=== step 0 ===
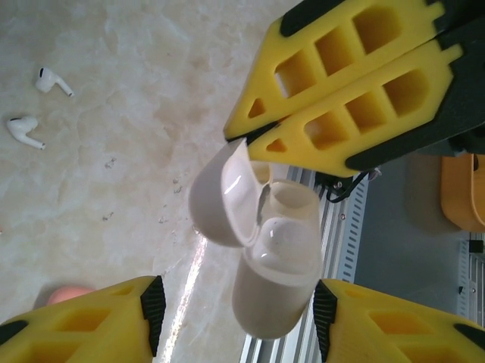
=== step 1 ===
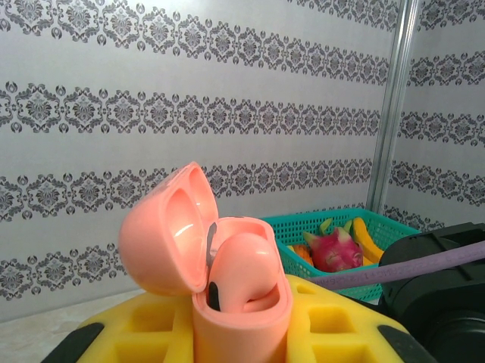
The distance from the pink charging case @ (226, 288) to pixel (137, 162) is 50.2 cm.
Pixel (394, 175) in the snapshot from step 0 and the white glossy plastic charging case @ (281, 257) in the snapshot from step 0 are 55.4 cm apart.
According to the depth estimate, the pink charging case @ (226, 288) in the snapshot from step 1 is 6.2 cm from the camera.
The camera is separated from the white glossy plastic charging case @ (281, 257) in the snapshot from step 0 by 8.9 cm.
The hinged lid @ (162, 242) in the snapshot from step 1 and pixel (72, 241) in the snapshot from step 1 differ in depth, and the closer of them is the hinged lid @ (162, 242) in the snapshot from step 1.
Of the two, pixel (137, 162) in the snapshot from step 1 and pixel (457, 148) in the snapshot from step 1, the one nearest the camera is pixel (137, 162) in the snapshot from step 1.
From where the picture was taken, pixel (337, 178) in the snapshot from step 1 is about 80.7 cm away.
